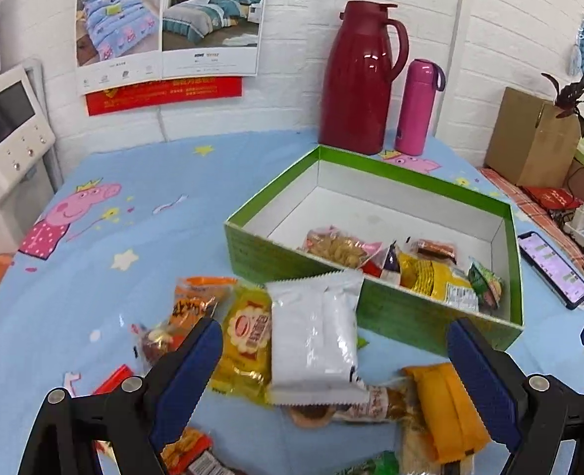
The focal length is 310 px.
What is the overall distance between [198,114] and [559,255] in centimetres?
71.3

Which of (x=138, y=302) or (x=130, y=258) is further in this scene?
(x=130, y=258)

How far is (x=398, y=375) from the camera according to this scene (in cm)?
22.9

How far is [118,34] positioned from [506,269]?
73.8 cm

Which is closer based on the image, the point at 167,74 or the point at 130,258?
the point at 130,258

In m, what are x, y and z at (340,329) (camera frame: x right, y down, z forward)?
(0.033, 0.064, 0.205)

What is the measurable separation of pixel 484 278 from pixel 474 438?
0.154 metres

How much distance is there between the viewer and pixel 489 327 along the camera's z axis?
7.60 inches

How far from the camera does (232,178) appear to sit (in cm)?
48.5

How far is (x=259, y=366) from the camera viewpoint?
0.209m

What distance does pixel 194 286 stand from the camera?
26.6 centimetres

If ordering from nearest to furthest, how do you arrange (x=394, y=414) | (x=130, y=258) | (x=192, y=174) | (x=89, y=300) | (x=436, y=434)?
(x=436, y=434), (x=394, y=414), (x=89, y=300), (x=130, y=258), (x=192, y=174)

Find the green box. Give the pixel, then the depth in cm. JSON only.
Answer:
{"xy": [284, 257], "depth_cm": 26.1}

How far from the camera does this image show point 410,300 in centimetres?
21.7

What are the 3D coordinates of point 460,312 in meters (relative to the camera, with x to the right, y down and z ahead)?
(0.125, 0.057, 0.199)

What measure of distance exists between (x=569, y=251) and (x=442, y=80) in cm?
44.8

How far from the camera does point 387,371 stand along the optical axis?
233 mm

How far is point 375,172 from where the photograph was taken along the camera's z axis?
394mm
